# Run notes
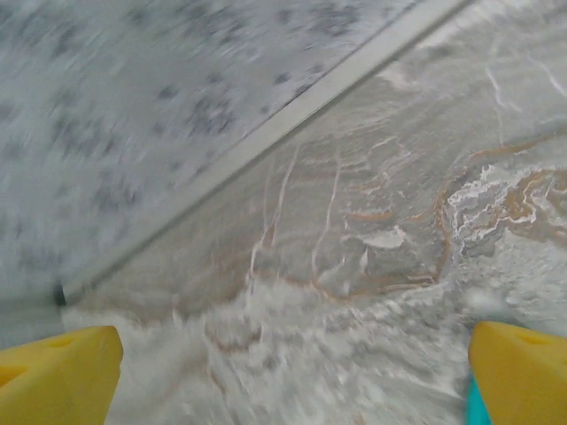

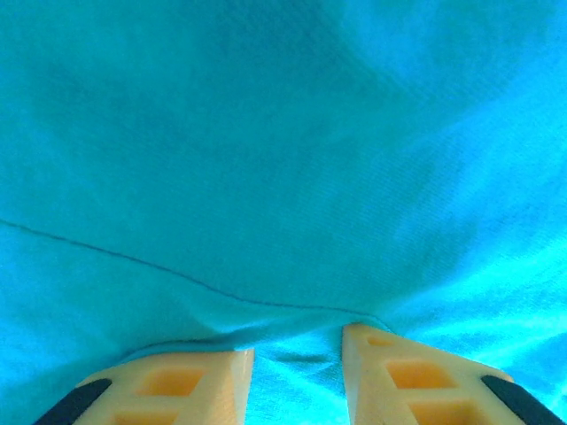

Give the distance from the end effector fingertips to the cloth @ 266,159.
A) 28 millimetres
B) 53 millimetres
B

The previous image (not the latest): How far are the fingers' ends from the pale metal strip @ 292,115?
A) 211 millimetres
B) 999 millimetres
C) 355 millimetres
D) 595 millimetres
A

